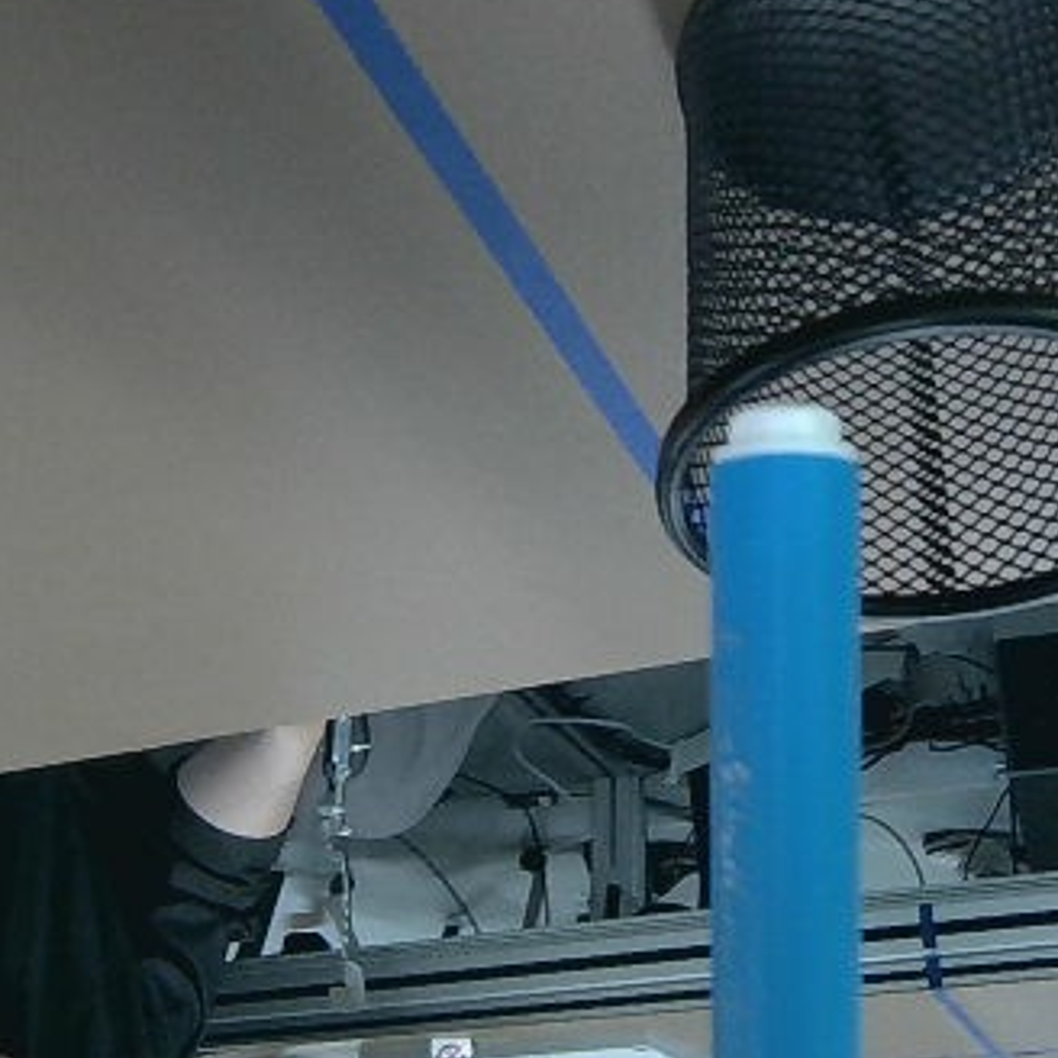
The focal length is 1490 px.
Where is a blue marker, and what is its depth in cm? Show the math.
Pixel: (782, 888)
Edges: (714, 888), (859, 888)
Size in the image = 859 − 714 = 145 px
Physical size ≈ 1.4 cm
Distance from the camera = focal length × physical size ÷ size in the image = 1490 × 1.4 ÷ 145 = 14.4 cm
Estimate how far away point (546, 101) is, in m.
0.30
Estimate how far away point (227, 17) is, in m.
0.28
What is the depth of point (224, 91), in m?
0.30
